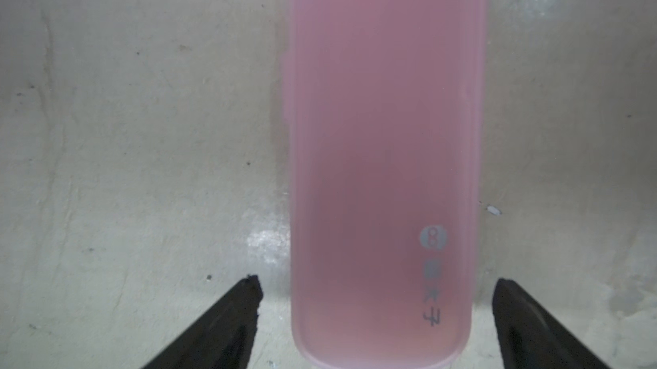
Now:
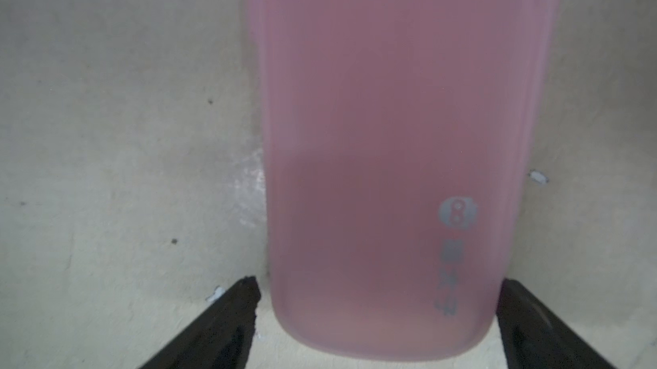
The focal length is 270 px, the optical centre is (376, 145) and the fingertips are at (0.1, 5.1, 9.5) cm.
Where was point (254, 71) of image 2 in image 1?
[283, 141]
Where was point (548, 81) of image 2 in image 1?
[488, 140]
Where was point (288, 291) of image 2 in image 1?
[302, 314]
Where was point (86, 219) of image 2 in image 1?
[139, 261]
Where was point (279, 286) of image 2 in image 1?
[298, 310]
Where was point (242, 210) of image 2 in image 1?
[266, 247]
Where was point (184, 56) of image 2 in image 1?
[232, 132]
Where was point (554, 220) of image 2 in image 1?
[510, 244]
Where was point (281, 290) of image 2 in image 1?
[299, 314]
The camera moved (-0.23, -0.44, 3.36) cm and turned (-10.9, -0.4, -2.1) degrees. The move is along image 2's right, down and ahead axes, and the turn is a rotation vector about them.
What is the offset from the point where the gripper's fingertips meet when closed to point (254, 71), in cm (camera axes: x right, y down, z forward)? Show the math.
Match in image 1: (283, 141)
Lens distortion: small
With the camera's turn undone = (283, 141) rotated by (10.9, 0.4, 2.1) degrees = (284, 85)
Disparity in x = 284 - 254 = 30 px
Pixels from centre = 284 - 376 = -92 px
Depth = (focal length * move right - pixels from centre * move ahead) / disparity = (270 * (-0.23) - (-92) * 3.36) / 30 = (-62.1 - (-309.12)) / 30 = 247.02 / 30 = 8.2 cm
Right of the camera ~ -3.7 cm
Down from the camera ~ -2.1 cm
Offset = (right, down, depth) - fingertips = (-3.7, -2.1, 8.2) - (0.1, 5.1, 9.5) = (-3.8, -7.2, -1.3) cm
Between the fingers? no
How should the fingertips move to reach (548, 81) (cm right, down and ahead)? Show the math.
Match in image 1: (488, 140)
Lens distortion: small
With the camera's turn undone = (488, 140) rotated by (10.9, 0.4, 2.1) degrees = (494, 92)
Disparity in x = 494 - 548 = -54 px
Pixels from centre = 494 - 376 = 118 px
Depth = (focal length * move right - pixels from centre * move ahead) / disparity = (270 * (-0.23) - 118 * 3.36) / (-54) = (-62.1 - 396.48) / (-54) = -458.58 / (-54) = 8.5 cm
Right of the camera = (x - centre x) * depth / focal length = (548 - 376) * 8.5 / 270 = 5.4 cm
Down from the camera = (y - centre y) * depth / focal length = (81 - 145) * 8.5 / 270 = -2.0 cm
Offset = (right, down, depth) - fingertips = (5.4, -2.0, 8.5) - (0.1, 5.1, 9.5) = (5.3, -7.1, -1.0) cm
Between the fingers? no
